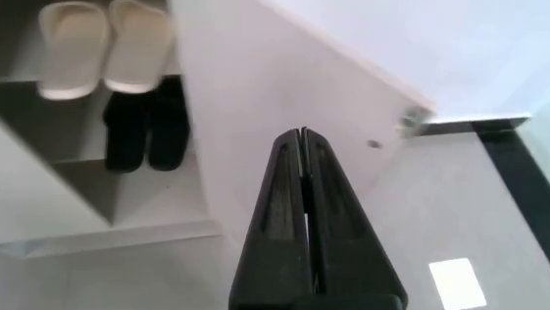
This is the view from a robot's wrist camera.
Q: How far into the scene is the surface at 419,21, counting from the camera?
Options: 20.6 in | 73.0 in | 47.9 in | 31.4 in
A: 31.4 in
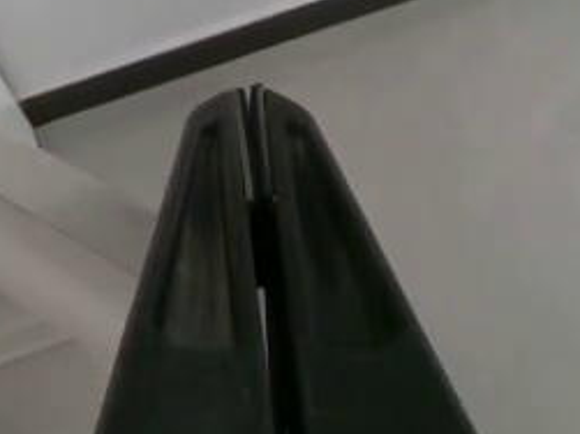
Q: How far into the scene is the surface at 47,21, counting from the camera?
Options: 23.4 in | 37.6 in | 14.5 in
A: 37.6 in
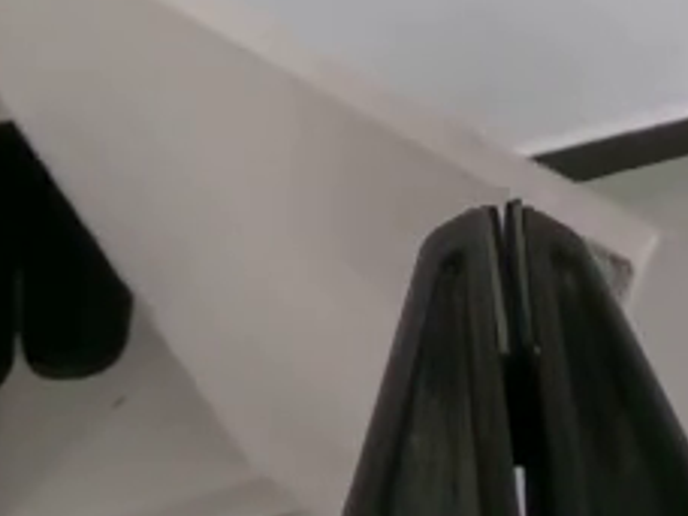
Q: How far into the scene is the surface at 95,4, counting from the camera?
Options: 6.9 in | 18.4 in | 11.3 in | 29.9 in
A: 11.3 in
